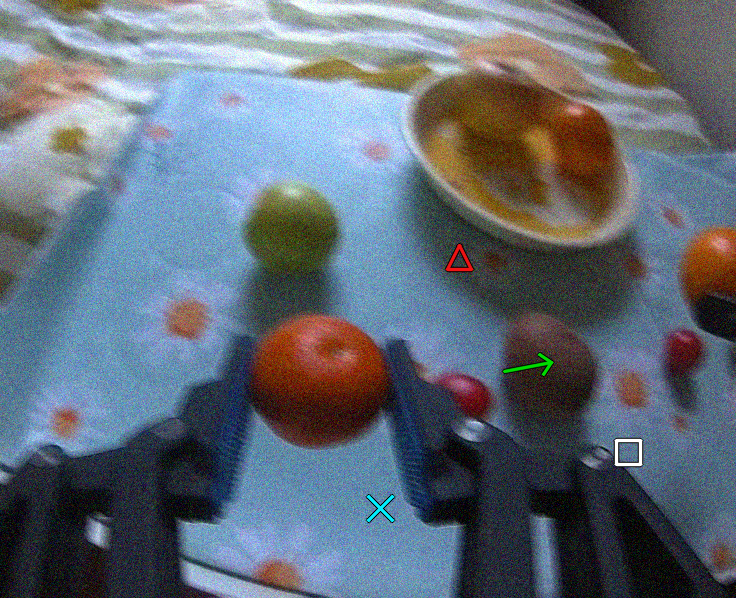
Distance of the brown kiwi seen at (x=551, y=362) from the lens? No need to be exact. about 211 mm
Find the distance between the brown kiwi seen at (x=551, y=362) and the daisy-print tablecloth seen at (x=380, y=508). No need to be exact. about 115 mm
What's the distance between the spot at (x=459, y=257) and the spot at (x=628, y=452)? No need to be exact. about 176 mm
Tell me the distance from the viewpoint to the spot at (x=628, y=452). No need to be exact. about 221 mm
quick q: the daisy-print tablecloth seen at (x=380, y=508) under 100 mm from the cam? no
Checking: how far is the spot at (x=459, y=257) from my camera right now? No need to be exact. about 281 mm
